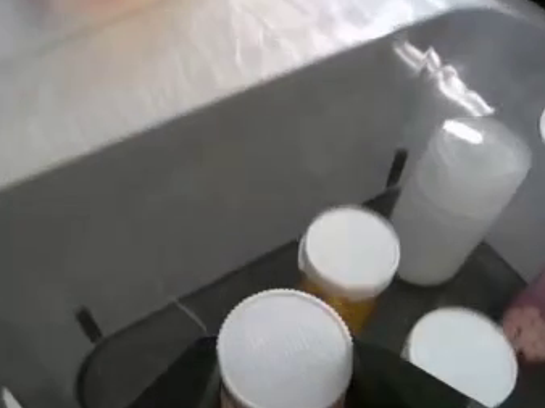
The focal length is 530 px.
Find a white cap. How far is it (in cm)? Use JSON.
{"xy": [282, 341], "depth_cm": 9.9}
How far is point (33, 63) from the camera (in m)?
0.284
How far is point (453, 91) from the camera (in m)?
0.193
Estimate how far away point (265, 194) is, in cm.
19.2
